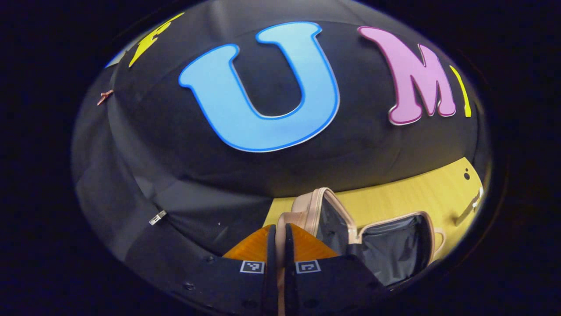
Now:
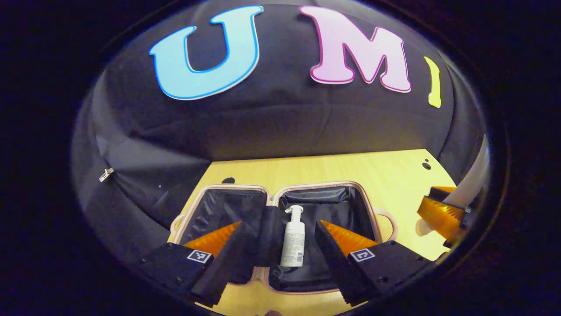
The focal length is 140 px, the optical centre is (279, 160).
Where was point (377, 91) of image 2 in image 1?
[435, 120]
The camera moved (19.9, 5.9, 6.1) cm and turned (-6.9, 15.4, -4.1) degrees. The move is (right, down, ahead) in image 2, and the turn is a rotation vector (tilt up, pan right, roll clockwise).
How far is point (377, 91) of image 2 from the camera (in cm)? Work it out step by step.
Match in image 1: (435, 120)
Lens distortion: too large to triangulate
Depth by eye ≈ 24.6 cm
